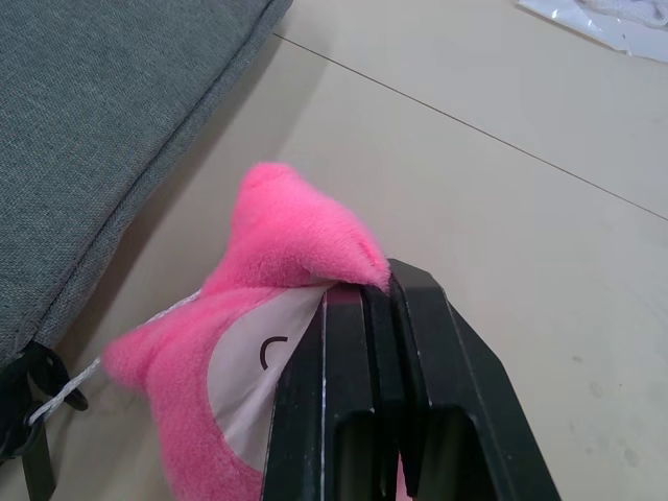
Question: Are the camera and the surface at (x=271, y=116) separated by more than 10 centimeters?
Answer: yes

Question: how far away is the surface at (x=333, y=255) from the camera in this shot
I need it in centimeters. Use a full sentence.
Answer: The camera sees the surface at (x=333, y=255) at a depth of 8.8 centimeters.

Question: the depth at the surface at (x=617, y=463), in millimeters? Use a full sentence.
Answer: The surface at (x=617, y=463) sits 188 millimeters from the camera.

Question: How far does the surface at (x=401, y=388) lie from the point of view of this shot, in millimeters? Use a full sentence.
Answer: The camera is separated from the surface at (x=401, y=388) by 61 millimeters.

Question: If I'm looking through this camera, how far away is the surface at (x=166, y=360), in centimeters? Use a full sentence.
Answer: The surface at (x=166, y=360) is at a depth of 9.7 centimeters.

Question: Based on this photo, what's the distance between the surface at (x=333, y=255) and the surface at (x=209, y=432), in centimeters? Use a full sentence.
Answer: The Euclidean distance from the surface at (x=333, y=255) to the surface at (x=209, y=432) measures 4.6 centimeters.

